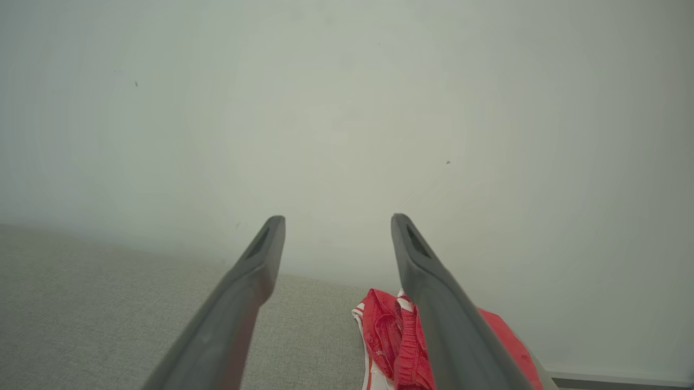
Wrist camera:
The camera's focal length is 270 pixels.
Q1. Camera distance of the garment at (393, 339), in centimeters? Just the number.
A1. 29.1

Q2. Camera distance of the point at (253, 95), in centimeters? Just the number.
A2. 46.3

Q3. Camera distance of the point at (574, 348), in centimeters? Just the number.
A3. 63.1

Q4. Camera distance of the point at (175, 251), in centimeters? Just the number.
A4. 57.3

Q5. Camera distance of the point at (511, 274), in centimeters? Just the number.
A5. 56.9

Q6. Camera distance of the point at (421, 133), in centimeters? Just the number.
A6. 47.7

